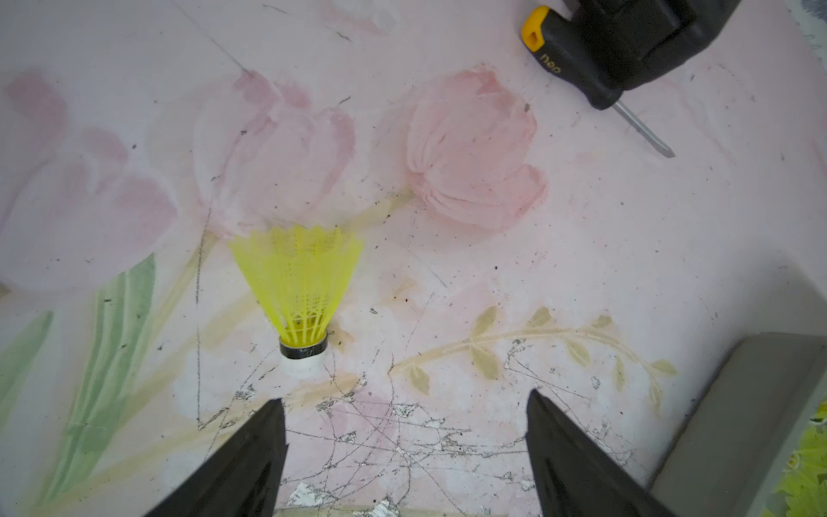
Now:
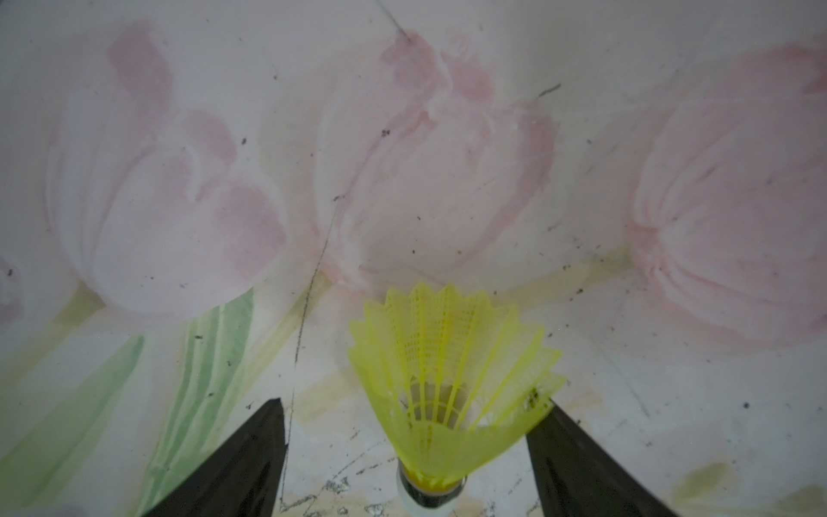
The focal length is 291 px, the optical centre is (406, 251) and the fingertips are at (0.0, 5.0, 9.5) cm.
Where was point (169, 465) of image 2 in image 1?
[87, 420]
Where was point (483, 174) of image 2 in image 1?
[314, 152]
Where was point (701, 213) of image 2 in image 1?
[444, 161]
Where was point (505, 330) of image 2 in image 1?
[347, 249]
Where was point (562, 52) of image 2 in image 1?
[347, 78]
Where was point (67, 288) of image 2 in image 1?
out of view
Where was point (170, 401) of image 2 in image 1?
[84, 361]
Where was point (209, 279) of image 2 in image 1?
[113, 252]
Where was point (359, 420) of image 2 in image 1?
[254, 336]
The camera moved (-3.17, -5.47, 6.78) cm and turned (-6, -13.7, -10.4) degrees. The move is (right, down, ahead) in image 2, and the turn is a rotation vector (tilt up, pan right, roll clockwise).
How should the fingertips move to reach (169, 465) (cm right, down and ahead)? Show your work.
Match in image 1: (87, 420)
Lens distortion: small
With the camera's turn undone = (87, 420) rotated by (6, 13.7, 10.4) degrees = (203, 314)
Disparity in y = 314 - 465 = -151 px
Pixels from centre = 314 - 251 = 63 px
Depth = (focal length * move down - pixels from centre * move ahead) / disparity = (291 * (-5.47) - 63 * 6.78) / (-151) = (-1591.77 - 427.14) / (-151) = -2018.91 / (-151) = 13.4 cm
Right of the camera ~ -11.0 cm
Down from the camera ~ 9.3 cm
From the fingertips = (right, down, depth) - fingertips = (-11.0, 9.3, 13.4) - (0.0, 5.0, 9.5) = (-11.0, 4.3, 3.9) cm
If I closed now, would that point be between the fingertips? no
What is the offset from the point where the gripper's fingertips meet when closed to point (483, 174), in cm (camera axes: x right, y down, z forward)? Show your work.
Match in image 1: (314, 152)
Lens distortion: small
With the camera's turn undone = (314, 152) rotated by (6, 13.7, 10.4) degrees = (406, 112)
Disparity in x = 406 - 483 = -77 px
Pixels from centre = 406 - 406 = 0 px
Depth = (focal length * move right - pixels from centre * move ahead) / disparity = (291 * (-3.17) - 0 * 6.78) / (-77) = (-922.47 - 0) / (-77) = -922.47 / (-77) = 12.0 cm
Right of the camera ~ 3.2 cm
Down from the camera ~ -3.0 cm
From the fingertips = (right, down, depth) - fingertips = (3.2, -3.0, 12.0) - (0.0, 5.0, 9.5) = (3.2, -8.0, 2.5) cm
If I closed now, would that point be between the fingertips? no
